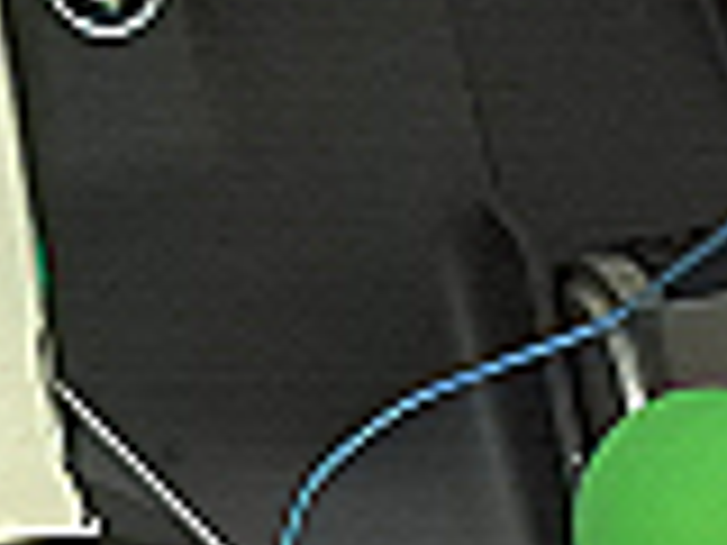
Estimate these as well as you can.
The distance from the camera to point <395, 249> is 40.8 centimeters.
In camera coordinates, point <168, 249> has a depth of 40.9 centimeters.
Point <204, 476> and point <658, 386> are 20.5 centimeters apart.
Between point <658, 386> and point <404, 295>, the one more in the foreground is point <658, 386>.
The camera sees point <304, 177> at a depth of 41.8 centimeters.
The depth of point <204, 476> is 38.2 centimeters.
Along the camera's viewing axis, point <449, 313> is 39.9 centimeters out.
